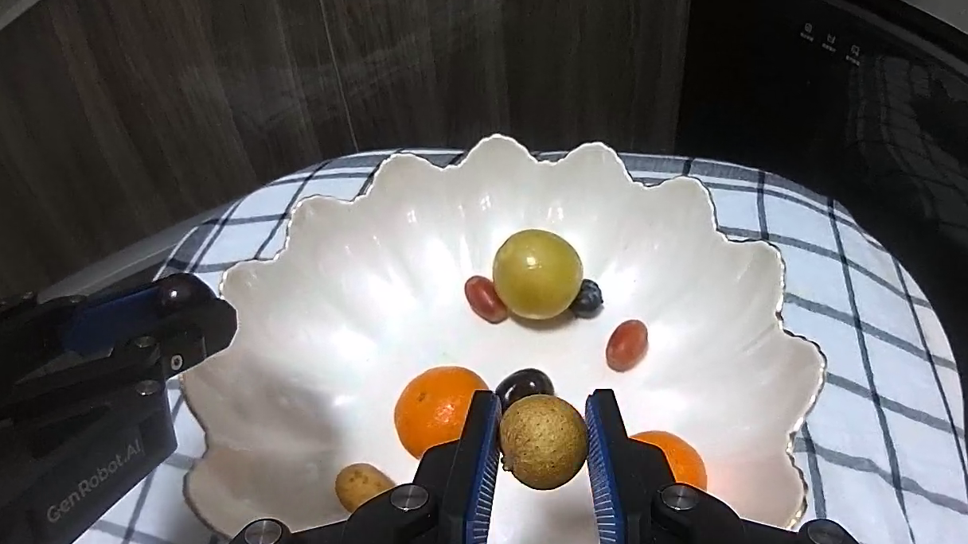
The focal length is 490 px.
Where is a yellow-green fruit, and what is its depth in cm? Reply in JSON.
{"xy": [536, 271], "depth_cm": 24.8}
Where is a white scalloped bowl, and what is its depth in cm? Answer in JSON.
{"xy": [360, 303], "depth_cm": 27.4}
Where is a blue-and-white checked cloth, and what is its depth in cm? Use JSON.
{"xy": [882, 454], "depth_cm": 20.1}
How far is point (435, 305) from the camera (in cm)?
28.6
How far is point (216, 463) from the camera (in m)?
0.16
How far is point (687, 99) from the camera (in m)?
0.58
